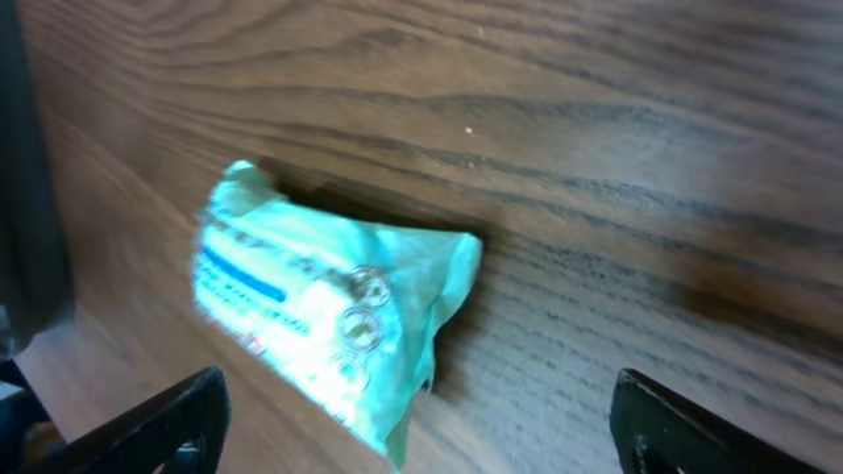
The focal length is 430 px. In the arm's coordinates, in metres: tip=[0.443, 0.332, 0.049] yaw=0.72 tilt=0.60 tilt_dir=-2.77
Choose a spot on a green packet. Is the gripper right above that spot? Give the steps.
Green packet: pixel (335, 290)
Spot straight below the gripper: (505, 311)
Offset right in the picture ≈ -0.038 m
Offset up in the picture ≈ 0.011 m
Picture right, in the arm's axes = (cos(yaw), sin(yaw)) = (cos(0.72), sin(0.72)) = (0.752, 0.659)
Picture up, in the arm's axes = (-sin(yaw), cos(yaw)) = (-0.659, 0.752)
Move = offset right × picture right + offset up × picture up = -0.038 × (0.752, 0.659) + 0.011 × (-0.659, 0.752) = (-0.036, -0.017) m
Target = tip + move = (0.443, 0.332) + (-0.036, -0.017) = (0.407, 0.315) m
Length of the move = √((-0.036)² + (-0.017)²) = 0.040 m
Lined up (within 0.02 m)? 0.040 ≥ 0.02, so no
